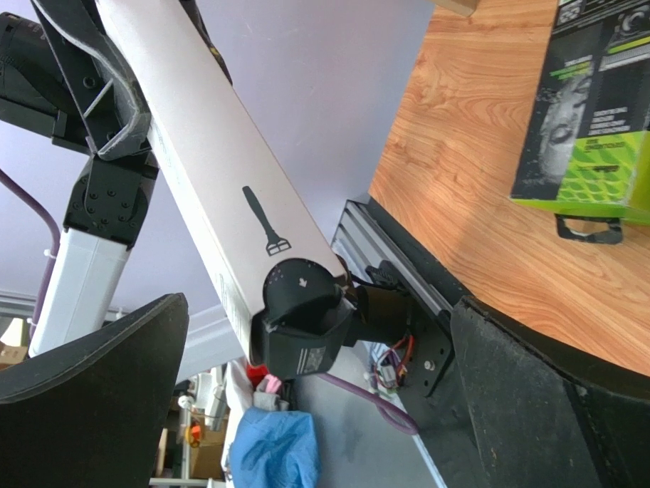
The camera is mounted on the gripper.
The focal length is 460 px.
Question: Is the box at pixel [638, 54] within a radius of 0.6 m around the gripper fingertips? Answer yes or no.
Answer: yes

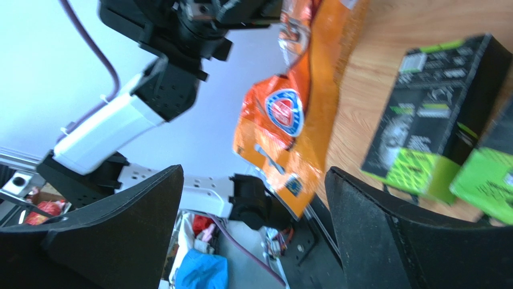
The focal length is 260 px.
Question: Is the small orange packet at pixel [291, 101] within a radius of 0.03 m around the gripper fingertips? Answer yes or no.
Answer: no

